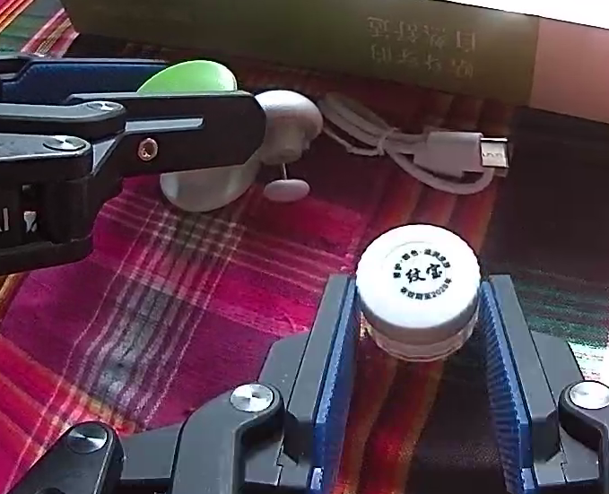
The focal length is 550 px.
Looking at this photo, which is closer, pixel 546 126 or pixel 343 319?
pixel 343 319

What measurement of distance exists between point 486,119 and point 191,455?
0.127 m

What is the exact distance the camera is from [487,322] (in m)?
0.107

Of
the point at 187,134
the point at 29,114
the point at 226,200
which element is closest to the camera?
the point at 29,114

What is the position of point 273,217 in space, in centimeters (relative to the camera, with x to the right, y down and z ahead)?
(-0.9, -0.8, 15.5)

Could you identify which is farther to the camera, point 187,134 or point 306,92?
point 306,92

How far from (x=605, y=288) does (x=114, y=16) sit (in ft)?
0.667

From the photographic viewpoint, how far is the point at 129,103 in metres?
0.114

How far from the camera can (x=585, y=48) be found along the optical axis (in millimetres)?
125

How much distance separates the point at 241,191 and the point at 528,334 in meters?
0.094

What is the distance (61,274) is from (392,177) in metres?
0.106

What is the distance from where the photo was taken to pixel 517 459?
2.87 inches

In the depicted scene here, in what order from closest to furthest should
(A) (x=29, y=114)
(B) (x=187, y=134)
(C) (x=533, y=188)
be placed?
(A) (x=29, y=114), (B) (x=187, y=134), (C) (x=533, y=188)

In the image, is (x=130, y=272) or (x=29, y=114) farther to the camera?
(x=130, y=272)

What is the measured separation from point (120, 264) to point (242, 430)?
0.094m

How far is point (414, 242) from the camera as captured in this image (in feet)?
0.388

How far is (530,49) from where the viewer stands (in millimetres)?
133

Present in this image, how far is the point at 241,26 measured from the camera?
17.6 centimetres

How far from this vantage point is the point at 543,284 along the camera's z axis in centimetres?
12.6

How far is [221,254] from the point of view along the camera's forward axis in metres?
0.152

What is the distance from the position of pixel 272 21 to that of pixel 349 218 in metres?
0.071

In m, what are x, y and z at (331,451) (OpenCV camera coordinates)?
(0.003, 0.033, 0.084)

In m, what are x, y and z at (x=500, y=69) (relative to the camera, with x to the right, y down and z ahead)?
(0.055, -0.050, 0.144)
